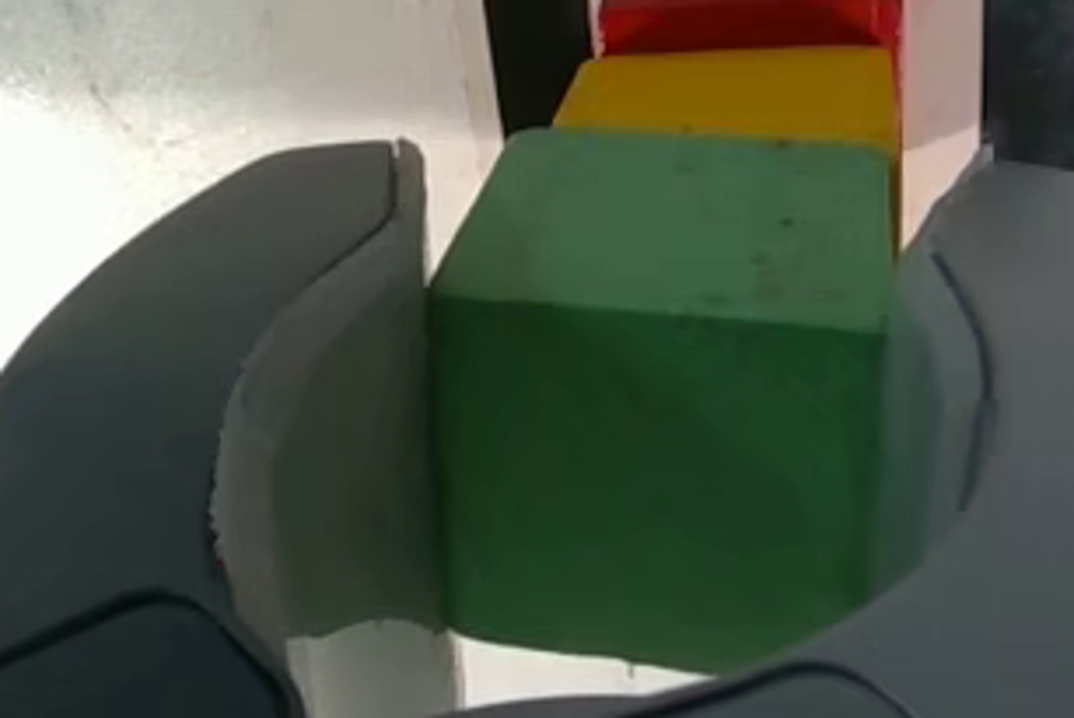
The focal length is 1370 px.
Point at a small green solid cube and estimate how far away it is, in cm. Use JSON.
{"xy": [655, 302], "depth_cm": 10.7}
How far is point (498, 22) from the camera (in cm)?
23.1
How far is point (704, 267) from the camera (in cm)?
11.1
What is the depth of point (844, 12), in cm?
17.8
